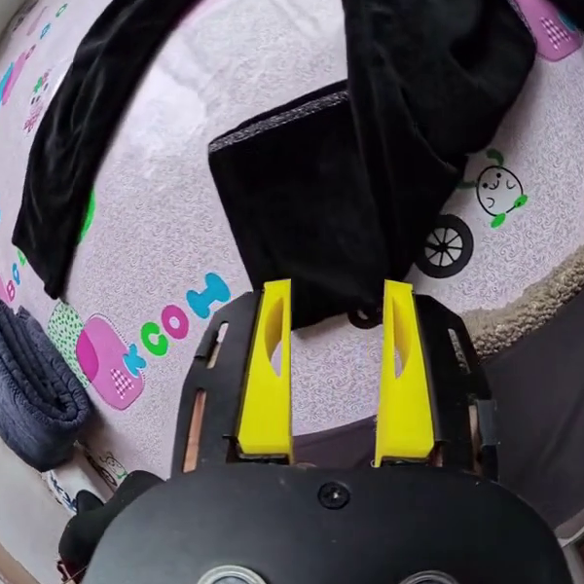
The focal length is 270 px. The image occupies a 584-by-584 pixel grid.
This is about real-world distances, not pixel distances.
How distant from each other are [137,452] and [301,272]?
37.9 centimetres

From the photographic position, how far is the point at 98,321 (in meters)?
0.299

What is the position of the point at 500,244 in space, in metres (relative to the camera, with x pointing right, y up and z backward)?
(0.169, 0.039, -0.178)

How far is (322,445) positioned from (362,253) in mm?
187

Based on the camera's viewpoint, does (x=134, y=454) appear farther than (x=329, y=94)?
Yes

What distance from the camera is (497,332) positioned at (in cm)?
15.8

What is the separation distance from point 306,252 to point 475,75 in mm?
207

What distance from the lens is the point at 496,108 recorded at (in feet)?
0.469

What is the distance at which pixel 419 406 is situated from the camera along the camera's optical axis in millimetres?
68

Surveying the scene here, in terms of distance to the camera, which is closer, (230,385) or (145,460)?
(230,385)

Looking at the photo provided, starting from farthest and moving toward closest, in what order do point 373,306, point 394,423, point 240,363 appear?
point 373,306, point 240,363, point 394,423

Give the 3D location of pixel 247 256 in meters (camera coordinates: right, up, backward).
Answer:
(-0.037, 0.029, -0.223)

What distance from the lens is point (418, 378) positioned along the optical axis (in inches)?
2.98

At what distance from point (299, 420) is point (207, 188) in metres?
0.233

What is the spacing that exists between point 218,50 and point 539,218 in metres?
0.337

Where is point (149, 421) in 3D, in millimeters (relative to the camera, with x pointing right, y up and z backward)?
(-191, -168, -312)

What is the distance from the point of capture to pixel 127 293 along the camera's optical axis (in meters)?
0.276

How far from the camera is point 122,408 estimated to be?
0.324m

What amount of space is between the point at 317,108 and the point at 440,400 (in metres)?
0.207

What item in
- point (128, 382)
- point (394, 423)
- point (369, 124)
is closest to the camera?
point (394, 423)

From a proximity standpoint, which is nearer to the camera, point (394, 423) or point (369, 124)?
point (394, 423)

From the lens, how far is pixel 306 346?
233 mm

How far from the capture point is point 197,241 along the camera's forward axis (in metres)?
0.241
